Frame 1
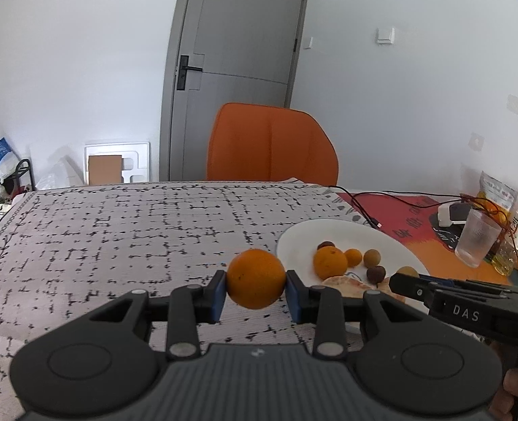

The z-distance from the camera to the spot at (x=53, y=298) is 18 cm.
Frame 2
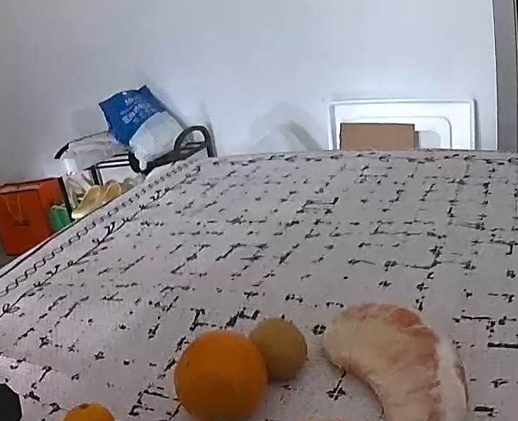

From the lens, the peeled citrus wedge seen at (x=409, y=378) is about 20 cm away.
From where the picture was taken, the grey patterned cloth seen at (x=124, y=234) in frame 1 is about 30 cm away.
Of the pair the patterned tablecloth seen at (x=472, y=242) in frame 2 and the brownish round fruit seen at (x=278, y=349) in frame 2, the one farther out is the patterned tablecloth.
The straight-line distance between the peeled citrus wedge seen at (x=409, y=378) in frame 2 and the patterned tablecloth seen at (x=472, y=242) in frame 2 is 14 cm.
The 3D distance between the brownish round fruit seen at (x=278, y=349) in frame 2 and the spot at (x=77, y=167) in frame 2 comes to 196 cm.
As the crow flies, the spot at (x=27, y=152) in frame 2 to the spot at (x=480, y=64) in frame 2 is 200 cm.
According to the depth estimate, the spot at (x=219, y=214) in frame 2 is 43 cm from the camera.
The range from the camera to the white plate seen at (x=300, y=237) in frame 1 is 32 cm.
